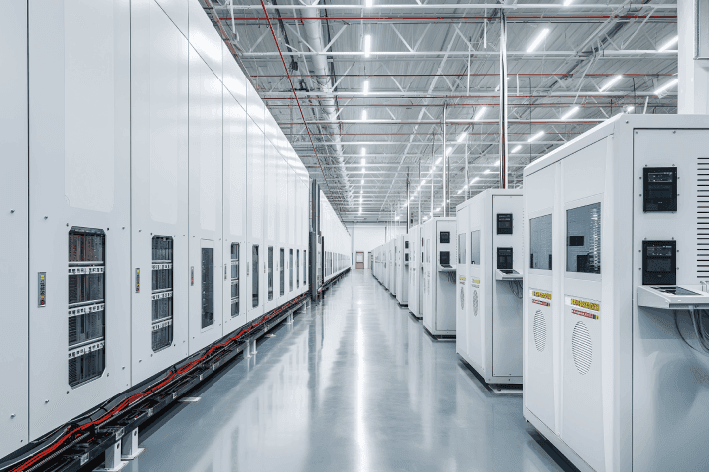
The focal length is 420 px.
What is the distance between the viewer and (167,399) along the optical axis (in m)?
3.60

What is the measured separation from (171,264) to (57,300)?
1356 millimetres

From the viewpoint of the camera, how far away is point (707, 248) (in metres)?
2.57

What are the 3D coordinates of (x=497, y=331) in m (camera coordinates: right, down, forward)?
(1.69, 1.12, 4.98)

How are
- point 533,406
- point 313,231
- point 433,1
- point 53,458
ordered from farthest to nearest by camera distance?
point 313,231 > point 433,1 > point 533,406 > point 53,458

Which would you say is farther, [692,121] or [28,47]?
[692,121]

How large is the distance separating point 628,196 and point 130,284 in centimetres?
335

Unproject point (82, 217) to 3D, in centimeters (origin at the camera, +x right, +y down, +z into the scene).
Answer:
(-162, -11, 253)

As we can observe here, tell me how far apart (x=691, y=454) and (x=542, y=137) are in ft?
54.3

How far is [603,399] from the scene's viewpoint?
8.73 ft

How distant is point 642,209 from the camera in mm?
2572

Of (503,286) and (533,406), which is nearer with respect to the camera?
(533,406)

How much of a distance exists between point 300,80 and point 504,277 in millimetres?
8185

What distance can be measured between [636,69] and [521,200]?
9.21m

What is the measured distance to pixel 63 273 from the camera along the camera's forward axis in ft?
7.71

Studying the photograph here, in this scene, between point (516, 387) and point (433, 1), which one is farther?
point (433, 1)

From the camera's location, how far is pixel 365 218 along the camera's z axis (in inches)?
1652

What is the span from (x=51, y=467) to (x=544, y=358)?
3.44 metres

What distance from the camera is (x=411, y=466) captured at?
3152mm

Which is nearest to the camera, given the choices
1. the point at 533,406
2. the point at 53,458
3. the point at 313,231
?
the point at 53,458

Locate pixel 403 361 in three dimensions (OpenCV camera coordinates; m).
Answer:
(0.74, 1.89, 6.37)

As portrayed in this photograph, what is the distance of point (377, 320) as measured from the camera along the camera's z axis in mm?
10422

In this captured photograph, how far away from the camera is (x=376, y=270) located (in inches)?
1141
